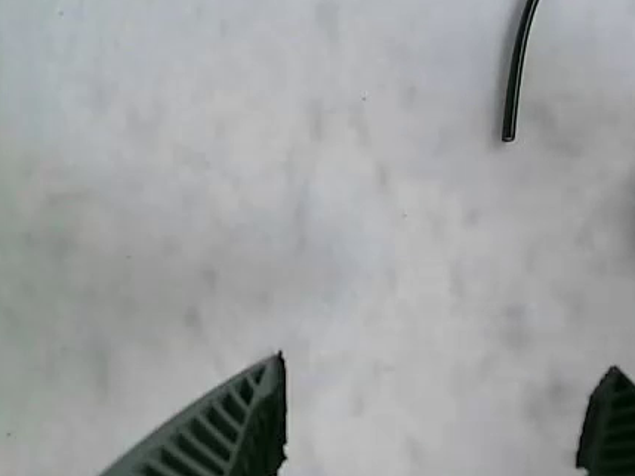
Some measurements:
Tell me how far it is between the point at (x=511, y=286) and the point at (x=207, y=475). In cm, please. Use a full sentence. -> Between the point at (x=511, y=286) and the point at (x=207, y=475), the distance is 12.2cm.
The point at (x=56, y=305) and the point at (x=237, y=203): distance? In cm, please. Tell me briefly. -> Straight-line distance, the point at (x=56, y=305) to the point at (x=237, y=203): 5.8cm.
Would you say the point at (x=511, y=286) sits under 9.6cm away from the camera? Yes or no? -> no
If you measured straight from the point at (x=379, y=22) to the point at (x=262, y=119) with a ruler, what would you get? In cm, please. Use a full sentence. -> The segment joining the point at (x=379, y=22) and the point at (x=262, y=119) has a length of 4.5cm.
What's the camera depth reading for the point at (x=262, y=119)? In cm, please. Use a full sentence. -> From where the picture was taken, the point at (x=262, y=119) is about 19.7cm away.
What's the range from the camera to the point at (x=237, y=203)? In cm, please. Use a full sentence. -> The range from the camera to the point at (x=237, y=203) is 19.3cm.
